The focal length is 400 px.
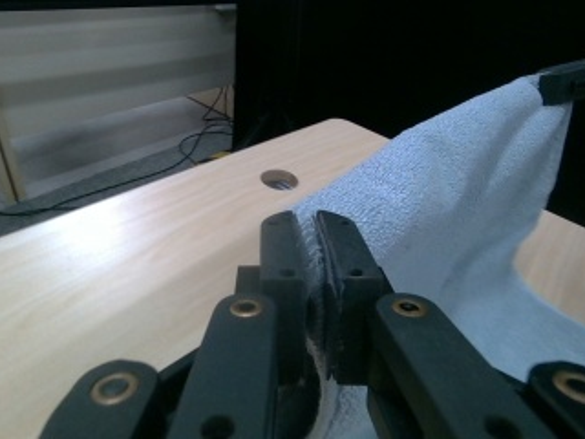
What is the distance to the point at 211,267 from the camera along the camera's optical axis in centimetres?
37.3

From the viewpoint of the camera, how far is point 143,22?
1.48 metres

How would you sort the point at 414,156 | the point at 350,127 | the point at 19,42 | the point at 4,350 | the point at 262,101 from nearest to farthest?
the point at 414,156 → the point at 4,350 → the point at 350,127 → the point at 19,42 → the point at 262,101

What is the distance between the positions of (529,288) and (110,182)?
1.53m

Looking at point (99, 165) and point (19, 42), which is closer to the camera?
point (19, 42)

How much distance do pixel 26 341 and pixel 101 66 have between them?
4.614 ft

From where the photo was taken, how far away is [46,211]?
1.36m

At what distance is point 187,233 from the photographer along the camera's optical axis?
0.41 meters

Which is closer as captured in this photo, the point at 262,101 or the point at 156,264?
the point at 156,264

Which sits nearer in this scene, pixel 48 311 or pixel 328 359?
pixel 328 359

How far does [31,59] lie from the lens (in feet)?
3.94

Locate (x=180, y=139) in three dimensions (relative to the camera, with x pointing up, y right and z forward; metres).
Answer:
(0.395, -0.561, 1.941)

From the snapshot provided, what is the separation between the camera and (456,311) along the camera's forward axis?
0.35 meters

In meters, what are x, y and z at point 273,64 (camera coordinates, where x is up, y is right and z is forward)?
(0.564, -0.072, 1.445)

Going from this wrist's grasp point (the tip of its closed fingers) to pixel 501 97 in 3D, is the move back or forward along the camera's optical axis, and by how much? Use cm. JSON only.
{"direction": "forward", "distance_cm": 15.8}

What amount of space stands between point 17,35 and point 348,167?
1174mm

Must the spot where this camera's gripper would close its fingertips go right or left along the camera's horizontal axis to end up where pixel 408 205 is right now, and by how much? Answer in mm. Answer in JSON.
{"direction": "right", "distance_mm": 47}

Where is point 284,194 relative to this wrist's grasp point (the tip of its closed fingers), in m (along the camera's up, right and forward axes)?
(0.038, -0.013, 0.380)

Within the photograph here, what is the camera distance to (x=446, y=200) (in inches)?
7.80

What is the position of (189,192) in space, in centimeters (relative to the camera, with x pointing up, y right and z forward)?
(3.1, -12.3, 46.3)

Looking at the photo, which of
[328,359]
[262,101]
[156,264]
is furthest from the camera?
[262,101]

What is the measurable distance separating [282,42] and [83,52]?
0.70 m

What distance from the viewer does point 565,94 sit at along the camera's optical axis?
30.5 centimetres

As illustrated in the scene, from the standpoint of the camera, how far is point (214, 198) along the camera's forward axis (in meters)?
0.46

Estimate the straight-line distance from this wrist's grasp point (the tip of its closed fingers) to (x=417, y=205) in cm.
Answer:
8.1

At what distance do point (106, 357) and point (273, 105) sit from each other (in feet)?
4.46

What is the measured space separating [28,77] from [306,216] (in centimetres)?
145.1
